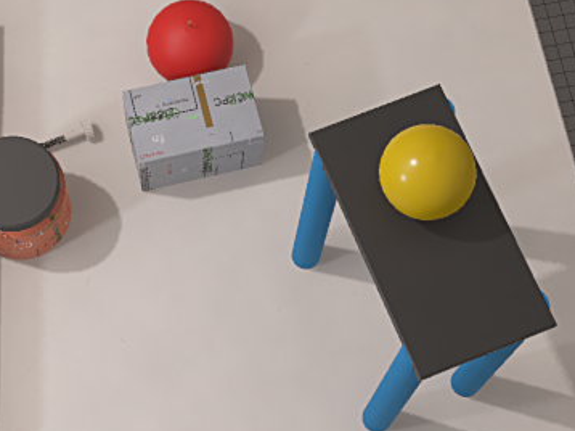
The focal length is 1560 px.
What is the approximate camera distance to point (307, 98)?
1.452 metres

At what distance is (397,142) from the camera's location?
108.6cm

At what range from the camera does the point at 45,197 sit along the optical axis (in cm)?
131.0

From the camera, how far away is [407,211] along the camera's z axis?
3.578ft

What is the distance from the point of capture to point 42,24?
4.783ft

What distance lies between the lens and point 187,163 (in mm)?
1371

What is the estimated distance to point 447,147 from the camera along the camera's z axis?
107.5cm

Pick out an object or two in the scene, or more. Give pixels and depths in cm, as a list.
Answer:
- box (193,127): 135.2 cm
- jar (16,198): 130.8 cm
